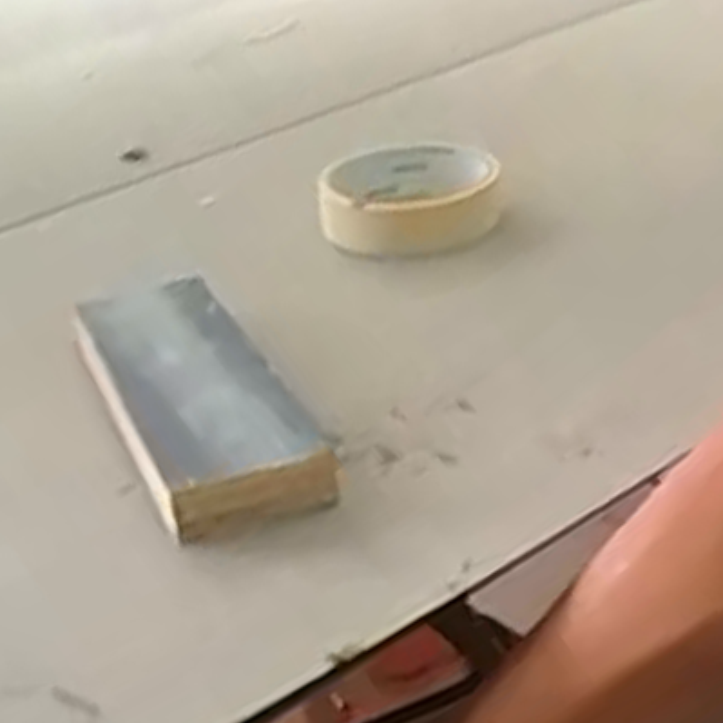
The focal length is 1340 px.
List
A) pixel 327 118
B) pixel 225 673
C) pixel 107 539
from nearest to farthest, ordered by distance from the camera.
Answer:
pixel 225 673 → pixel 107 539 → pixel 327 118

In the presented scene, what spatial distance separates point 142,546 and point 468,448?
122mm

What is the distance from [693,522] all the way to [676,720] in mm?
58

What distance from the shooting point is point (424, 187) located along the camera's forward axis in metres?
0.718

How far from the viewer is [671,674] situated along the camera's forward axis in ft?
1.263

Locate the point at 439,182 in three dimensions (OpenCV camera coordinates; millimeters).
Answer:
(40, -91, 715)

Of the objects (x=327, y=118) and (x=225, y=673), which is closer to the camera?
(x=225, y=673)

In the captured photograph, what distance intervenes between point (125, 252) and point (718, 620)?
1.322ft

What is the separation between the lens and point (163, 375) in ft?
1.651

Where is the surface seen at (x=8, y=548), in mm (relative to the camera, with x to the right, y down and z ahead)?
(-118, 62, 441)

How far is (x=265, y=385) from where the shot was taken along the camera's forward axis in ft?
1.605

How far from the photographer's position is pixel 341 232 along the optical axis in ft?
2.115

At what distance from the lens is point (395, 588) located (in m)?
0.403

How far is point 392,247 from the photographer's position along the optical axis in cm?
64.4

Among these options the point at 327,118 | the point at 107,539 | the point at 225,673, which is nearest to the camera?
the point at 225,673

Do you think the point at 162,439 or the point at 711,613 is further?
the point at 162,439

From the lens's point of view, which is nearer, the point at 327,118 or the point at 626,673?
the point at 626,673

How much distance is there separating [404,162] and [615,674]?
38.6cm

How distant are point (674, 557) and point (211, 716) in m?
0.143

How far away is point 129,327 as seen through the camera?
1.782ft

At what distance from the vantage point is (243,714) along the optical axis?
0.350 meters

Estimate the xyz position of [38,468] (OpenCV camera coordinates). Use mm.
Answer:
(-119, 40, 492)

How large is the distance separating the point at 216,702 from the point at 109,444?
174 mm
